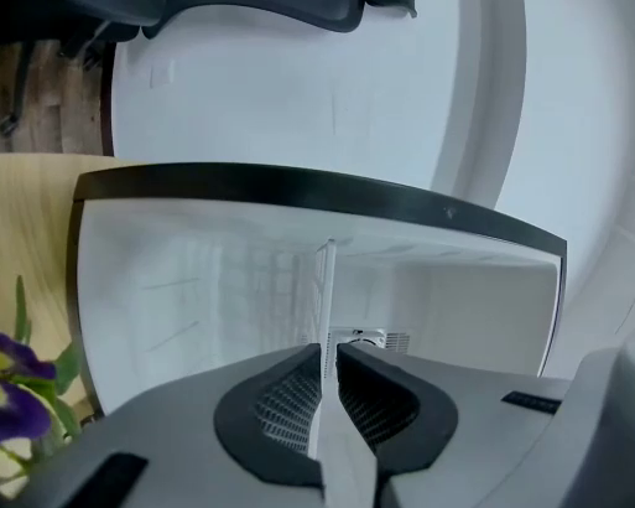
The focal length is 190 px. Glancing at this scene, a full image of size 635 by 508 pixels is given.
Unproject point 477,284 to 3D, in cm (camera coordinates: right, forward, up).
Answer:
(21.3, 20.0, -4.1)

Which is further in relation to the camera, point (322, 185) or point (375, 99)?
point (375, 99)

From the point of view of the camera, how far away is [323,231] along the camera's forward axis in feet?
0.358

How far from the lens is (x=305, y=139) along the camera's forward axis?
0.476 meters

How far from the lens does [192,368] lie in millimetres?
183

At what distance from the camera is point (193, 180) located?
0.079 meters

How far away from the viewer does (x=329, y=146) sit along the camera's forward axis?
48.5 centimetres

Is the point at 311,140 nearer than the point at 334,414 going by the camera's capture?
No

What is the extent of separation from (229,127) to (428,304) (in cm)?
66.5

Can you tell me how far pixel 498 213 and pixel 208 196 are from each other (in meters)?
0.173

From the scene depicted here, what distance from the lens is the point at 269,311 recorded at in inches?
11.00

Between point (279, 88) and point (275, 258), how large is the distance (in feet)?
1.567

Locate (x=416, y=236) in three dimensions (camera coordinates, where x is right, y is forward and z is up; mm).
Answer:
(51, 89, 9)

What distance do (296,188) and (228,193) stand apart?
0.105 ft

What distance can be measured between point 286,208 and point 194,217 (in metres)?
0.050

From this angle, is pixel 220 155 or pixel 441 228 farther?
pixel 220 155

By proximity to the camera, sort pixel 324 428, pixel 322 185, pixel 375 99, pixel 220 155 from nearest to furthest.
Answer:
pixel 322 185 < pixel 324 428 < pixel 375 99 < pixel 220 155

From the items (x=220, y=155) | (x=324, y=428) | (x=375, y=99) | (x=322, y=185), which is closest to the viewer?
(x=322, y=185)

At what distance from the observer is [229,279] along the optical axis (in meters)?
0.269

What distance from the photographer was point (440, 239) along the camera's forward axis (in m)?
0.090

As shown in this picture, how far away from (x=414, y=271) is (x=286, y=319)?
8.89 inches

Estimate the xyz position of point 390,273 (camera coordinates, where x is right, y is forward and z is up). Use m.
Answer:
(0.119, 0.291, -0.032)

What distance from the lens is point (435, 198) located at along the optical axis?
89mm
